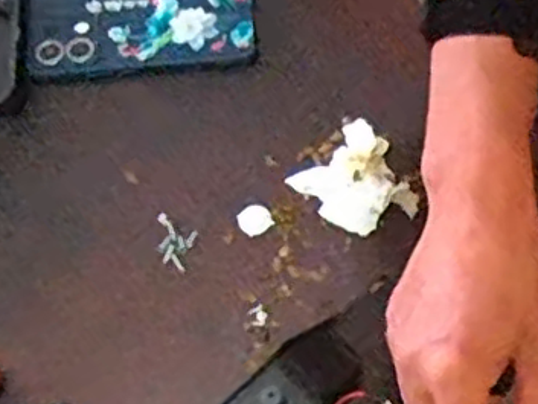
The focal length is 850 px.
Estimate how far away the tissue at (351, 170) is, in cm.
56.3
